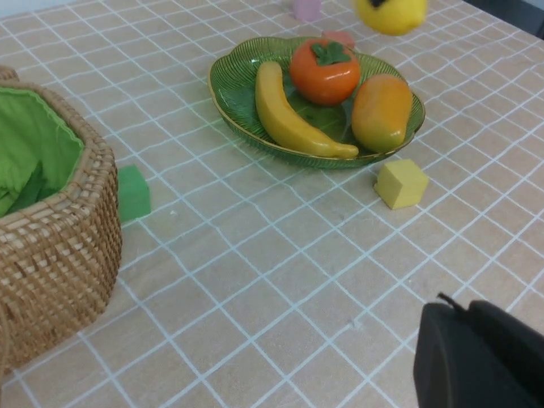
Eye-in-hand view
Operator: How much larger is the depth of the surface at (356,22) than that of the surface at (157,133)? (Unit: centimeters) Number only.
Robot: 26.5
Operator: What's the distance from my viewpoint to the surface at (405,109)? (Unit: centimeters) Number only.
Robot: 56.5
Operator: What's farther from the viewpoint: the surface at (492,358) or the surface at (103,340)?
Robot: surface at (103,340)
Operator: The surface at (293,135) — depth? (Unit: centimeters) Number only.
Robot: 53.9
